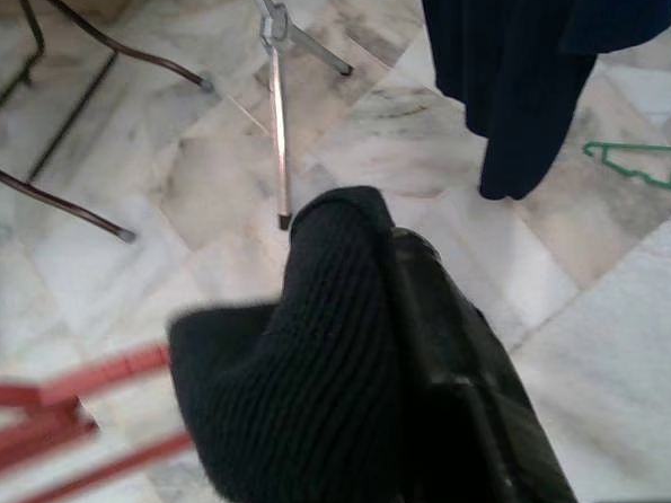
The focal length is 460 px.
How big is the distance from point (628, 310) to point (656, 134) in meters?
0.39

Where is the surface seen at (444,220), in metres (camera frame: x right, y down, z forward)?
(0.215, -0.062, 0.890)

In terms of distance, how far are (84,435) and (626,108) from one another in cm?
109.2

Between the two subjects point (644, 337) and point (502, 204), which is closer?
point (644, 337)

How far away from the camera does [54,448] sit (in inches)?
6.86

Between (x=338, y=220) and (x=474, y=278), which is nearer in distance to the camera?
(x=338, y=220)

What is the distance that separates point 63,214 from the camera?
110.1cm

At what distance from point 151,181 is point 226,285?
1.205 ft

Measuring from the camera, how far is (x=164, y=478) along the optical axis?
30.35 inches

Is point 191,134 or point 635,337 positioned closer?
point 635,337

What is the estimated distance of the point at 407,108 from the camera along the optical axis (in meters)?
1.04

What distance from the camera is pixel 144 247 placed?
1001mm

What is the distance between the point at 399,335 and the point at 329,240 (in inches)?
0.74

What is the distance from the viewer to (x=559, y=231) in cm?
83.8

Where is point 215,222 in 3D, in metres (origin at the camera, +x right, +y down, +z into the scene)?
(-0.259, -0.063, 0.993)

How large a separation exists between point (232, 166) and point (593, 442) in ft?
2.87

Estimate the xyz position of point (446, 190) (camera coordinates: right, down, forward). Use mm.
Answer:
(225, -126, 920)

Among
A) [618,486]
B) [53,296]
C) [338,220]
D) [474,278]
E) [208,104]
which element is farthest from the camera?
[208,104]

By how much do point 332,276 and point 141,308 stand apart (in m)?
0.96

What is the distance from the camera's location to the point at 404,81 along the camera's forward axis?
1082 millimetres

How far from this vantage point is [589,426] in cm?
68.8

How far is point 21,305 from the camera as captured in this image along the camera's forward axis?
3.280 feet

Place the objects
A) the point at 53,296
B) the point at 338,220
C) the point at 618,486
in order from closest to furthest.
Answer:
the point at 338,220
the point at 618,486
the point at 53,296
